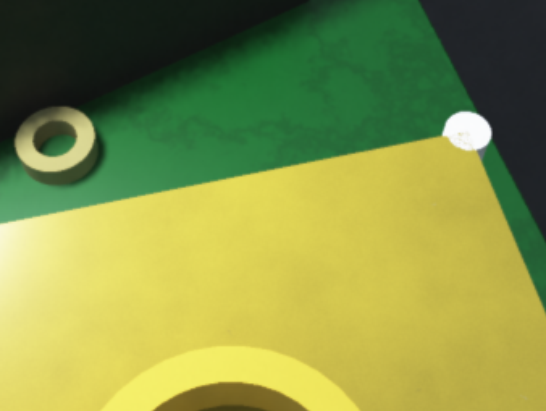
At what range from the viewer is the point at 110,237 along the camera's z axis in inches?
14.20

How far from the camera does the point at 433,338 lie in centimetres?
34.2

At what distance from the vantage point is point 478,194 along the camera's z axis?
371 mm

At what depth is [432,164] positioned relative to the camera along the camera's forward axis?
14.89 inches

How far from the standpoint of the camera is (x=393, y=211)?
1.205ft
